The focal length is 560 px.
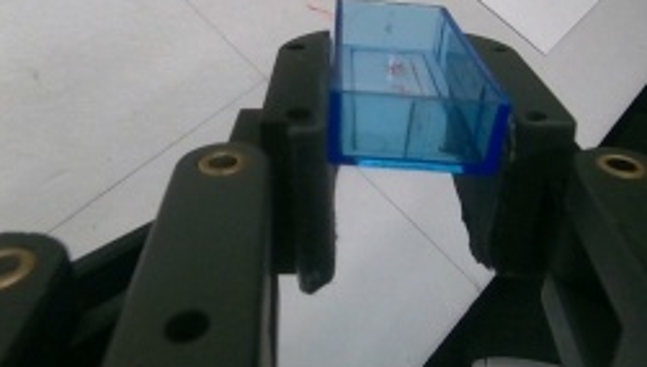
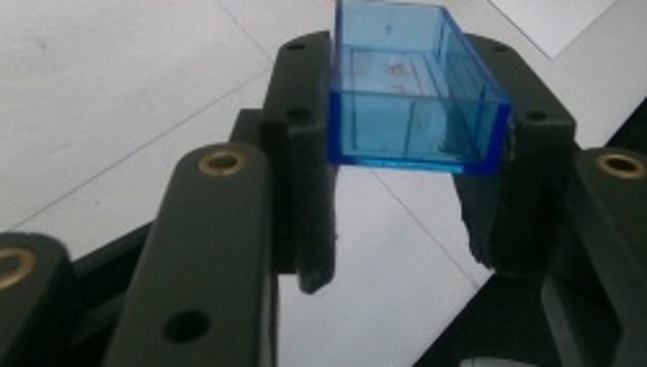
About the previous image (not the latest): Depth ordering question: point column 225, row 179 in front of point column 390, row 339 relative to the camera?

Yes

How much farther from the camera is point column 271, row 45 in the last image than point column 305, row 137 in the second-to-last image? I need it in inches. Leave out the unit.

5

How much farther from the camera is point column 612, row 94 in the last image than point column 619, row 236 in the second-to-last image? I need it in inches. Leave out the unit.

7

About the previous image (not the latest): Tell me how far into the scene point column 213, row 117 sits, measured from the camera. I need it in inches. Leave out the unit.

8

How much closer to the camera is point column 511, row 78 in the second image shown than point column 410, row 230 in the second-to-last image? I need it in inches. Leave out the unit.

4

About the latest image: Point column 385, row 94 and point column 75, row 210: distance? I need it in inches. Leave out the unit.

5

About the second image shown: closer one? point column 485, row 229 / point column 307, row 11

point column 485, row 229

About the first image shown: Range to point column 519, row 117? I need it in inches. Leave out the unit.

3

